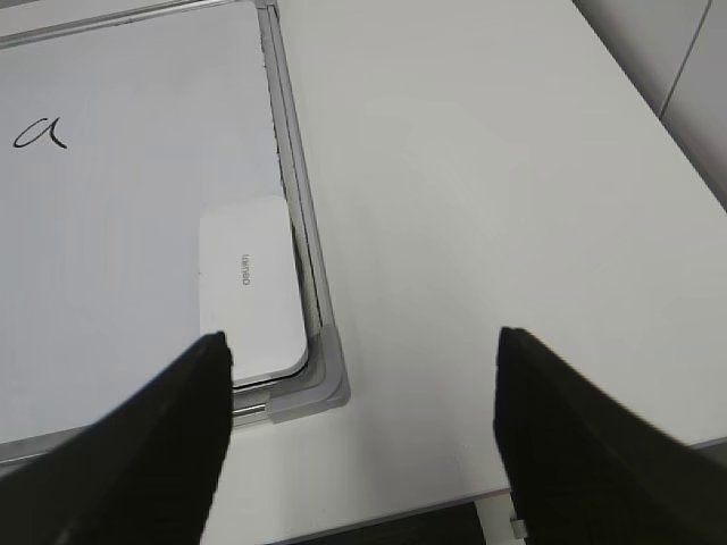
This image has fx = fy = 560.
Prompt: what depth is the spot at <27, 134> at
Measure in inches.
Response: around 19.6 in

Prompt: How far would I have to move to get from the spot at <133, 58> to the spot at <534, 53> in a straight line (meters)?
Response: around 0.383 m

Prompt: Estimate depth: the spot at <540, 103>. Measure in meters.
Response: around 0.473 m

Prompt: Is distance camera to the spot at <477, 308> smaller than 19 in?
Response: yes

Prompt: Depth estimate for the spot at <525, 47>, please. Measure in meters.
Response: around 0.517 m

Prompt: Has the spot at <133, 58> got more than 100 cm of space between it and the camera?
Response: no

